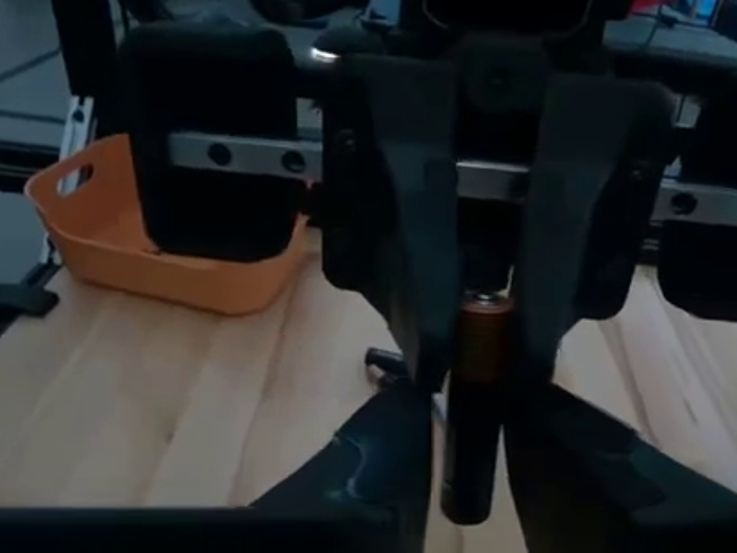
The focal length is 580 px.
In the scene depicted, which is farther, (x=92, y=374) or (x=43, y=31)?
(x=43, y=31)

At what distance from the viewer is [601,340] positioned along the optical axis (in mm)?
485

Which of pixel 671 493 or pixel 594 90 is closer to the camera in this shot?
pixel 671 493

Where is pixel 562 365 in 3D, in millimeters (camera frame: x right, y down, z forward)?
(157, 72, 456)

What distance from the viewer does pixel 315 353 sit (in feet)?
1.470

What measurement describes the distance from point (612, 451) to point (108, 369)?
1.355 feet

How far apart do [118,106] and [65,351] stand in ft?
0.816

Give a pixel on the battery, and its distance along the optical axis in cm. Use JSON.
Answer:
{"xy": [473, 383], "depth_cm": 9.6}

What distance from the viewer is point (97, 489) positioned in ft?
1.119

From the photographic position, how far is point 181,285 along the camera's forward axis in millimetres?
466

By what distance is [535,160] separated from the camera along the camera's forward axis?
0.115 meters

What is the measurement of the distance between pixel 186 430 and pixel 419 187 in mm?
321

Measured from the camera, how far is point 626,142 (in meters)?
0.122

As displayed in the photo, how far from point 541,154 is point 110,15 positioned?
510 millimetres

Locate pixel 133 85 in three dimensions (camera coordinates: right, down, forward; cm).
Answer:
(-5.7, -4.7, 14.6)

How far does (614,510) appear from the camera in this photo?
0.191 ft

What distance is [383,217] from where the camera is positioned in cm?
11.5

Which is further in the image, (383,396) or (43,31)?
(43,31)
